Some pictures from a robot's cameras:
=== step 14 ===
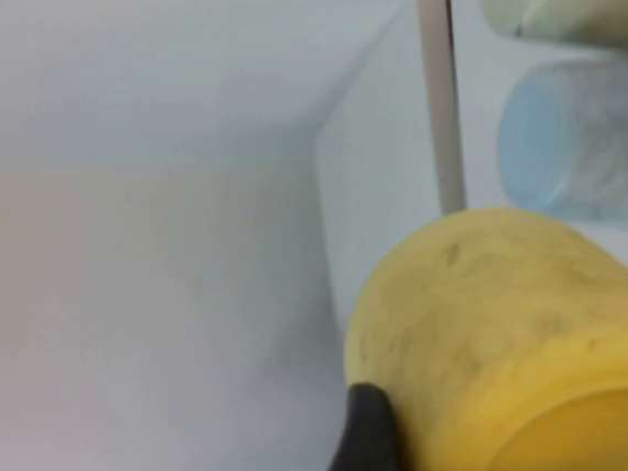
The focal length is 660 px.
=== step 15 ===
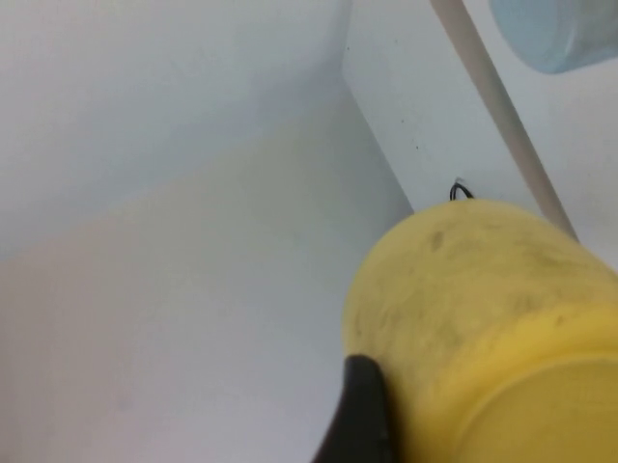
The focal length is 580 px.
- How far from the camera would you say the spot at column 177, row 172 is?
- Around 1146 mm.
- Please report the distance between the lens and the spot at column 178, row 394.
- Around 1123 mm.
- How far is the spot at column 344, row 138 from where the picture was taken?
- Around 1218 mm.
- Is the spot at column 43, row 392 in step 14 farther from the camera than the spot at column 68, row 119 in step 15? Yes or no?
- Yes.
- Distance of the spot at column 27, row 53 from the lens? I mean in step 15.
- Around 634 mm.
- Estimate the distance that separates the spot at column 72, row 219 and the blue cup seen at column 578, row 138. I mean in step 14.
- Around 1030 mm.
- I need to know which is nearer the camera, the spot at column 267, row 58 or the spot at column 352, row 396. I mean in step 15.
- The spot at column 352, row 396.
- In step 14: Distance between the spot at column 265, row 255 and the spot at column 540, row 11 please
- Around 1000 mm.
